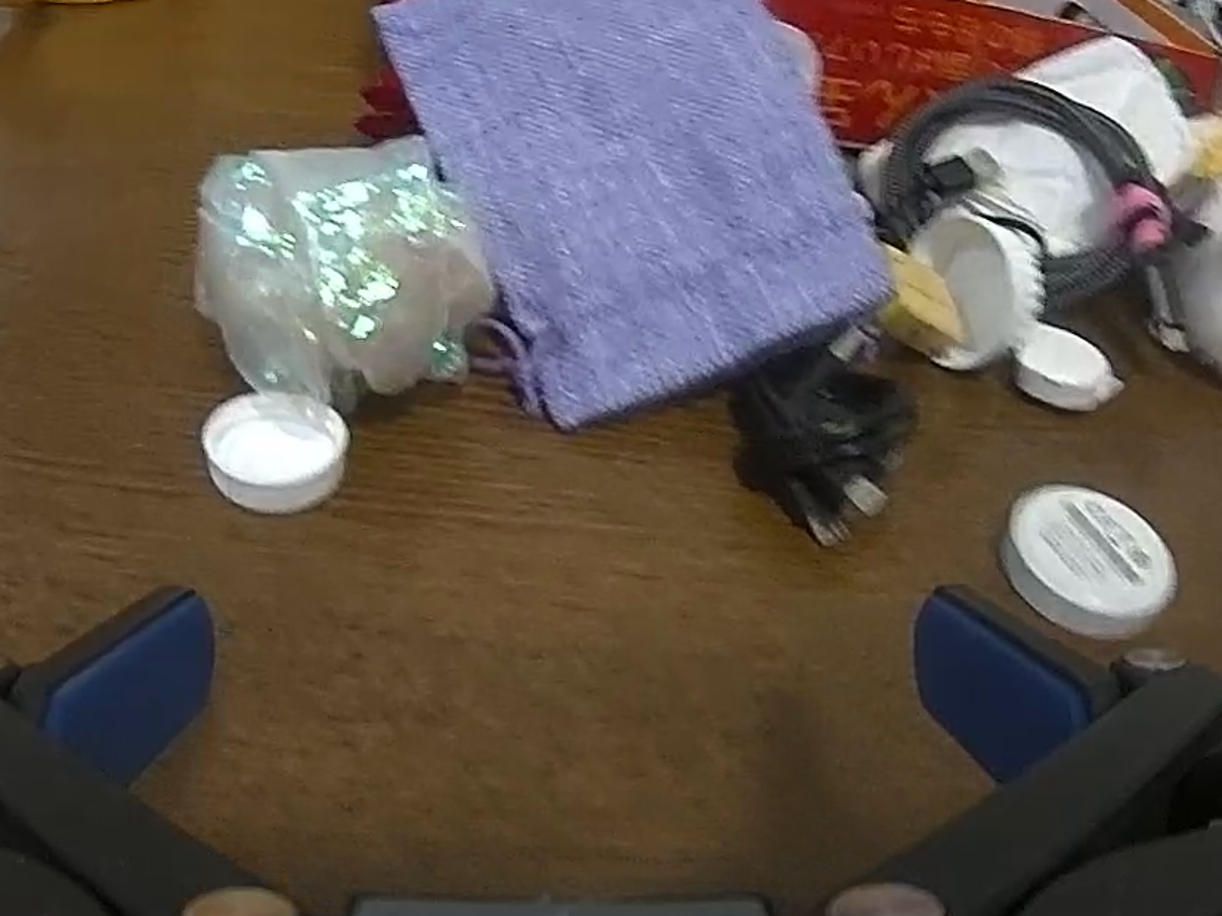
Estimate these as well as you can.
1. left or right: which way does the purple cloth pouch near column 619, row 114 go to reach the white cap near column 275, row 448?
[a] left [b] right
a
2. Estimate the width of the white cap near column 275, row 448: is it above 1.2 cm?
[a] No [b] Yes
b
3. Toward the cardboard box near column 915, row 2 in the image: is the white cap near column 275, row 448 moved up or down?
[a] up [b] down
a
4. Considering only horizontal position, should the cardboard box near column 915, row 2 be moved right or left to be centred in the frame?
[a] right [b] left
b
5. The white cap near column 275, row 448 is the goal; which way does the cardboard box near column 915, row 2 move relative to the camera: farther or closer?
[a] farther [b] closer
b
